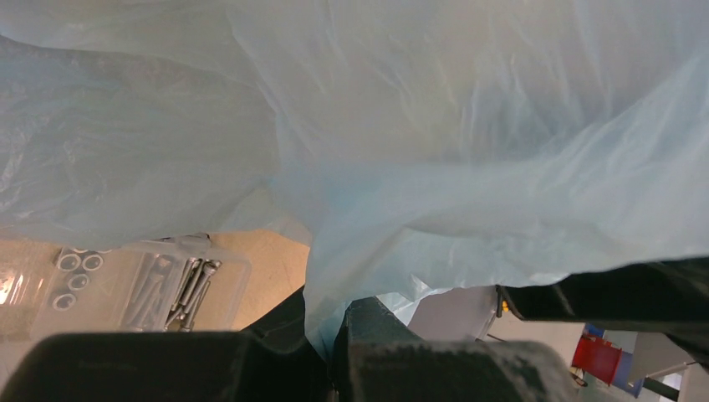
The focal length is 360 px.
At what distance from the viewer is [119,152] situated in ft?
0.59

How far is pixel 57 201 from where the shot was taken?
0.17 meters

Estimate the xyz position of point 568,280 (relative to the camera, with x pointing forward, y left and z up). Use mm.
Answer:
(145, -84, -31)

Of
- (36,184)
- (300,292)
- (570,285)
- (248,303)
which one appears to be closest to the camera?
(300,292)

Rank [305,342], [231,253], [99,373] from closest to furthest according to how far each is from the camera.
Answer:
1. [99,373]
2. [305,342]
3. [231,253]

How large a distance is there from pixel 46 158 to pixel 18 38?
0.05m

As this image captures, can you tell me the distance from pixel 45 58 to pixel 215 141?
0.255ft

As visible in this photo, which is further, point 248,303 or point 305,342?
point 248,303

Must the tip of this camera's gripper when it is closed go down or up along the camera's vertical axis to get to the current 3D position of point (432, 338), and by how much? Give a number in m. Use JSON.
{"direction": "down", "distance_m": 0.207}

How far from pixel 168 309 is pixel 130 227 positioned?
2.34 inches

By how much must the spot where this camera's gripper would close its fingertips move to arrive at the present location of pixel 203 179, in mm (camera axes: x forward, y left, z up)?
(53, 80, 38)

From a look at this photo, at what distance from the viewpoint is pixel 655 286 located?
120mm

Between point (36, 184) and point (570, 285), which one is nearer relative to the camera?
point (570, 285)

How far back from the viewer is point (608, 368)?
87.46 inches

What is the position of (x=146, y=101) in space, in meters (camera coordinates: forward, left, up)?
(0.182, 0.109, 0.052)

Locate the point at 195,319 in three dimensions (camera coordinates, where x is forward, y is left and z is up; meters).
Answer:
(0.243, 0.112, -0.078)

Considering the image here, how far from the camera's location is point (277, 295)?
1.002 ft

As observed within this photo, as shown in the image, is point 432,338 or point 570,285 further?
point 432,338

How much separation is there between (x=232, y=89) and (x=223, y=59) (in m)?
0.01

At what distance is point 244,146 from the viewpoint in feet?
0.65

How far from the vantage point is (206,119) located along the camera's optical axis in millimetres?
193

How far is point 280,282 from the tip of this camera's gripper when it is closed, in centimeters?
17.3

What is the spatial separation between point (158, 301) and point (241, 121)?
12.0 centimetres

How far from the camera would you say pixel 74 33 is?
0.527 feet

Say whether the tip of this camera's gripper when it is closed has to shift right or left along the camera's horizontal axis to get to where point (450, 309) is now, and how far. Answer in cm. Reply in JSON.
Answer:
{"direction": "right", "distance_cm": 17.2}

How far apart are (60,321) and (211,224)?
3.46 inches

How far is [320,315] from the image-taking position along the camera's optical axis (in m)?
0.09
